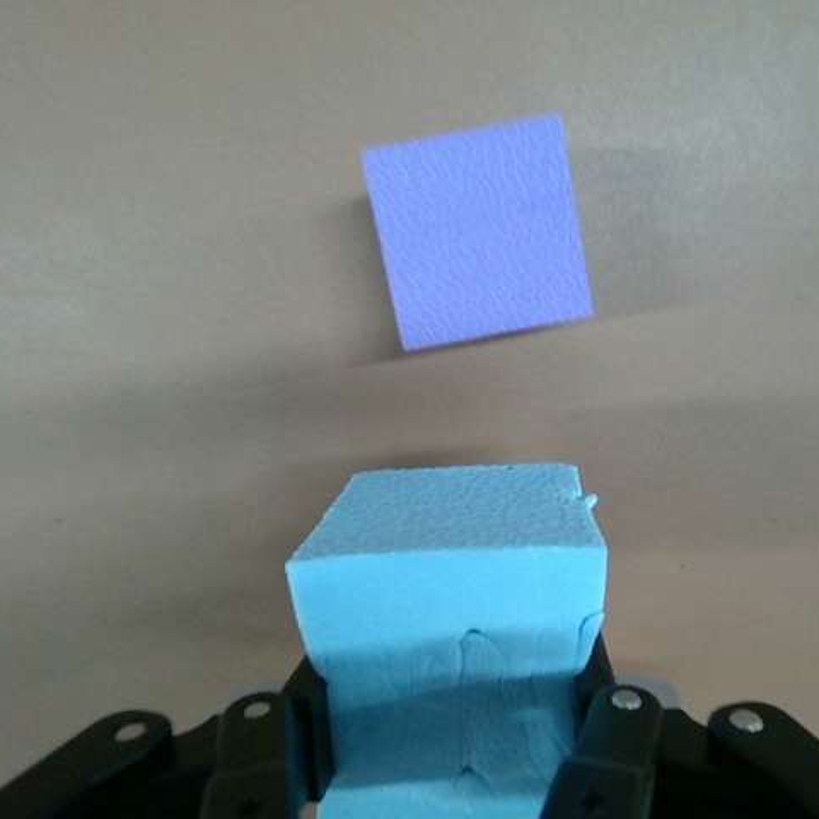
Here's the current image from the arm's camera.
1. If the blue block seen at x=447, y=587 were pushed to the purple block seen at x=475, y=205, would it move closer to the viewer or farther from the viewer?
farther
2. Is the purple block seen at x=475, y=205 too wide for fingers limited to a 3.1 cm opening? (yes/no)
yes
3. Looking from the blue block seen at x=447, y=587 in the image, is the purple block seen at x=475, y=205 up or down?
up
